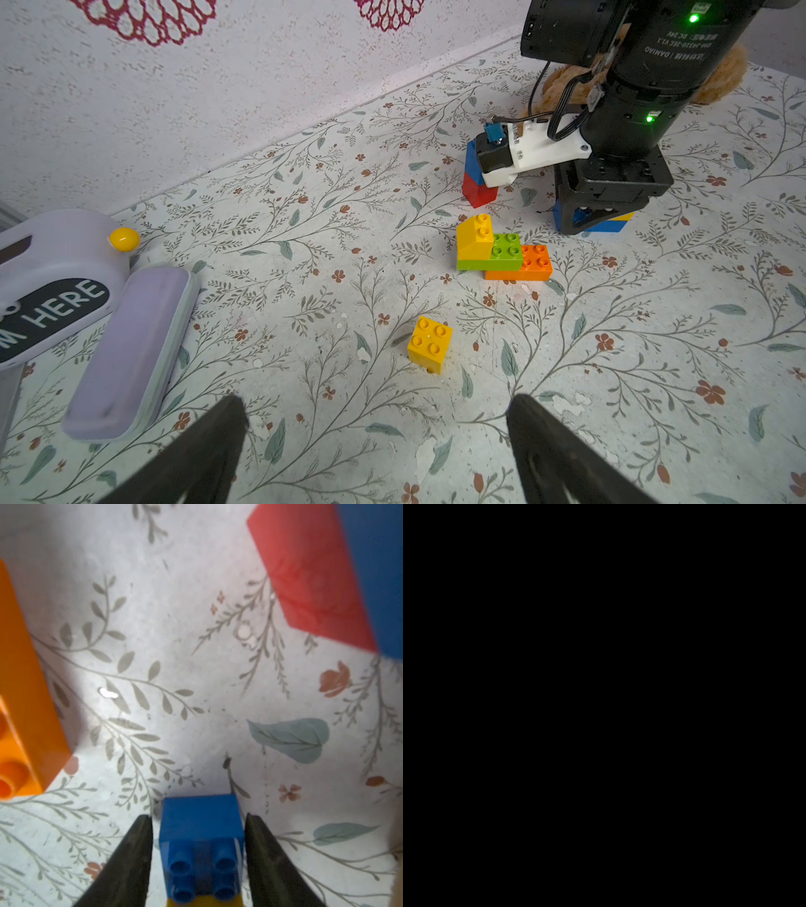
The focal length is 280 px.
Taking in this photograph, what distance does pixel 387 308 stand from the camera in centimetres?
31.3

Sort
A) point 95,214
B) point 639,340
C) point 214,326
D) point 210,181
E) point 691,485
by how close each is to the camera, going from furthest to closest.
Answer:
point 210,181
point 95,214
point 214,326
point 639,340
point 691,485

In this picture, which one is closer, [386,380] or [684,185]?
[386,380]

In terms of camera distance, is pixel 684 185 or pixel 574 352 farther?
pixel 684 185

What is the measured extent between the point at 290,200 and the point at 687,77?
425mm

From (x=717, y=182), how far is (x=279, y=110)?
642mm

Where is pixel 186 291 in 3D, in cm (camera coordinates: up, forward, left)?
(-4.7, 33.5, 23.3)

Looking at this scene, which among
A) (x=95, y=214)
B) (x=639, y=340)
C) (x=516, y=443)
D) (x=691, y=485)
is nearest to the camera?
(x=516, y=443)

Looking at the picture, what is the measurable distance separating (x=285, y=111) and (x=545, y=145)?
457 mm

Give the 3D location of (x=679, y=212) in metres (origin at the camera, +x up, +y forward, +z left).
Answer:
(0.038, 0.320, -0.337)

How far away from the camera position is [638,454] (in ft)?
0.704

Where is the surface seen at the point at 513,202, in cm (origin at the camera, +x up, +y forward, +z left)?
(5.6, 36.5, -16.9)

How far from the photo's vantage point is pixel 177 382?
30.5 centimetres

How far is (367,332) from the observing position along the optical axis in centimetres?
30.1

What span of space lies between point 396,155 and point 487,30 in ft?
1.327

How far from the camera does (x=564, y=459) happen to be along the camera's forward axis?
0.068 m

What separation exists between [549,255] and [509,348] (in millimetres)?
115

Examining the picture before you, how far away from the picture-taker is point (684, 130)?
0.385 metres

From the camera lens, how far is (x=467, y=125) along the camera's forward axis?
0.466 meters

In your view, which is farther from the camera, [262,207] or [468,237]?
[262,207]

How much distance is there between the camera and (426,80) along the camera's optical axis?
1.849 ft

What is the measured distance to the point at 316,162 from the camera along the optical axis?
0.472 m

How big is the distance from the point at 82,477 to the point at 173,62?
48.5 centimetres
